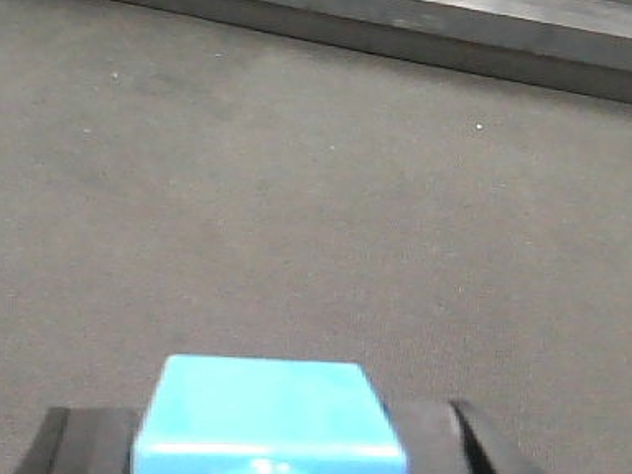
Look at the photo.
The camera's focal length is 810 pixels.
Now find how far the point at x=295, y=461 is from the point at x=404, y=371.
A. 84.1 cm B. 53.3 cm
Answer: B.
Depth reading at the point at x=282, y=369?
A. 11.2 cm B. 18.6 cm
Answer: A.
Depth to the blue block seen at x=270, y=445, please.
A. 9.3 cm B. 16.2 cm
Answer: A.
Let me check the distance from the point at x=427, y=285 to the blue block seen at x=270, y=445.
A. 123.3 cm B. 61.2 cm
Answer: B.
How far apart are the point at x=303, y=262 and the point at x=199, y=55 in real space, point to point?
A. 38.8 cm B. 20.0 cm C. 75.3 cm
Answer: A.
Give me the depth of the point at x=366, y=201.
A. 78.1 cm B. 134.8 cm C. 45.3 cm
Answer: A.
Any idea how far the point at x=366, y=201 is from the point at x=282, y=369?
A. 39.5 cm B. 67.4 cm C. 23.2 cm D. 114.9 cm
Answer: B.
